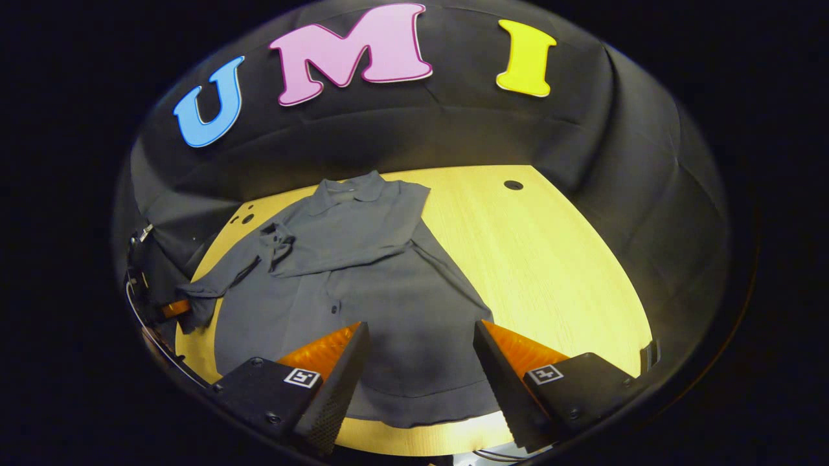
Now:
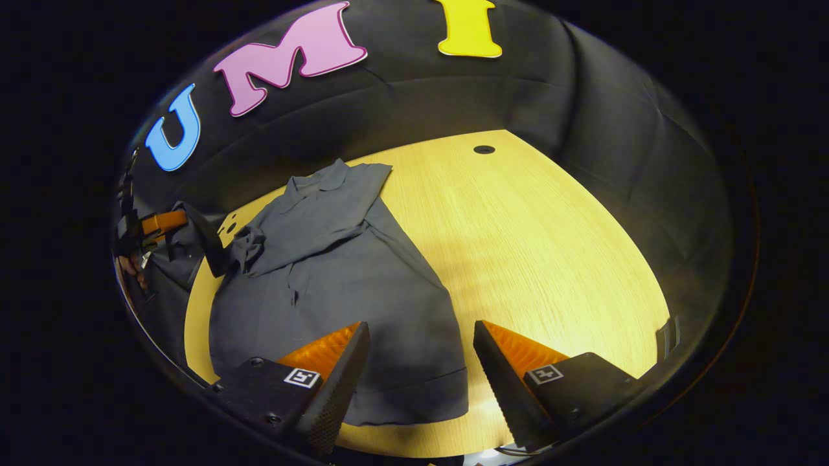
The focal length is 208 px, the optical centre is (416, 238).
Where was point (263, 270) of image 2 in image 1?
[293, 273]
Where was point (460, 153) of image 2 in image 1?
[492, 185]
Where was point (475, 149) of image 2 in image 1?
[505, 183]
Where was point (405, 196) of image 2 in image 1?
[445, 220]
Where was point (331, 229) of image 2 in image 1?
[377, 243]
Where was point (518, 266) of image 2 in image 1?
[542, 295]
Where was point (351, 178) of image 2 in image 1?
[388, 193]
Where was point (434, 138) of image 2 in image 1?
[467, 165]
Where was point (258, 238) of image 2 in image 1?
[289, 238]
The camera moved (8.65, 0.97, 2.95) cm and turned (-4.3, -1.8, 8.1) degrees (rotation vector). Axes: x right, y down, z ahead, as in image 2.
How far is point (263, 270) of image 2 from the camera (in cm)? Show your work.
Same point in image 1: (293, 273)
Lens distortion: too large to triangulate
Estimated depth ≈ 32.2 cm
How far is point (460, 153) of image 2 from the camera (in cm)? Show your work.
Same point in image 1: (492, 185)
Lens distortion: too large to triangulate
Estimated depth ≈ 47.5 cm
